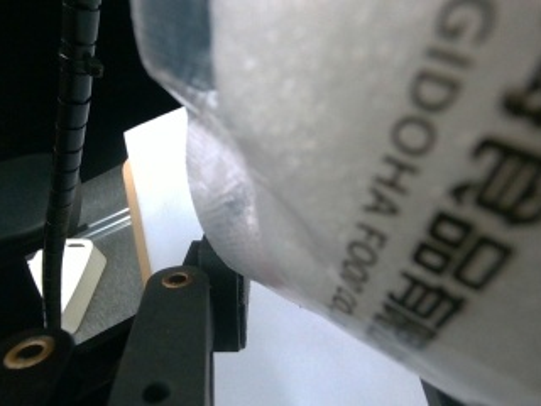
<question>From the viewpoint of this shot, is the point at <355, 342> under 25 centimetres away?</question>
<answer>yes</answer>
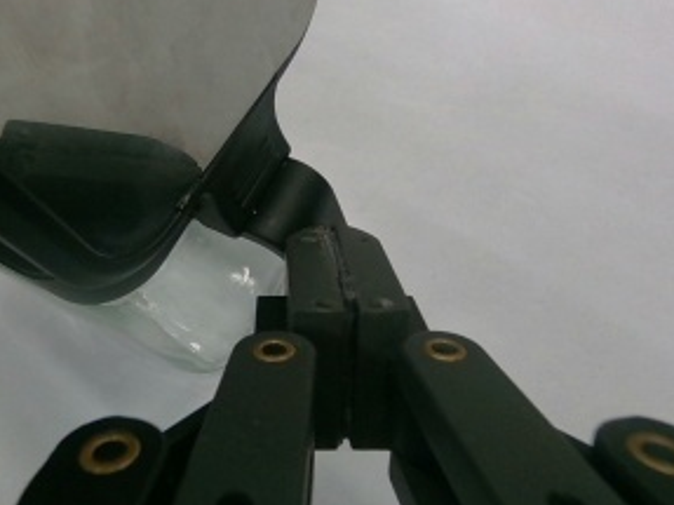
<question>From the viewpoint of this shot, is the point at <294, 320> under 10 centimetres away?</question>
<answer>yes</answer>
